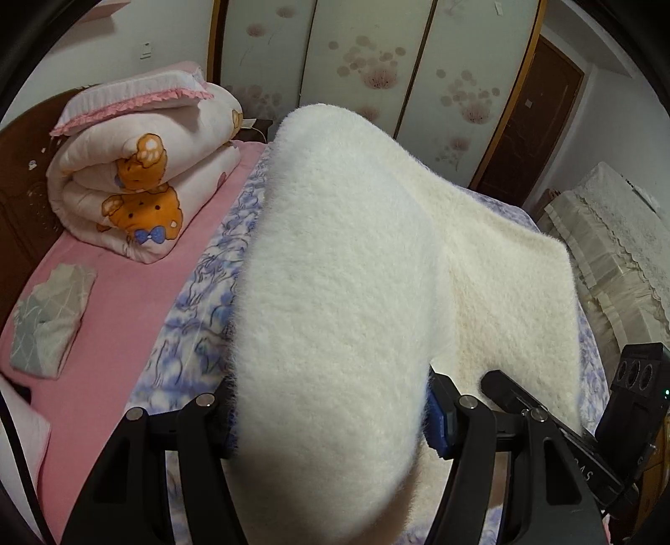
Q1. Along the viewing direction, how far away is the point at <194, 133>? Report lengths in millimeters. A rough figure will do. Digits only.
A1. 490

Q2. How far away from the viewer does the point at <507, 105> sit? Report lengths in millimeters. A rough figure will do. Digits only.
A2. 1199

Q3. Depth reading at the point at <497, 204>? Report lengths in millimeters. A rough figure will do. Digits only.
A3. 1150

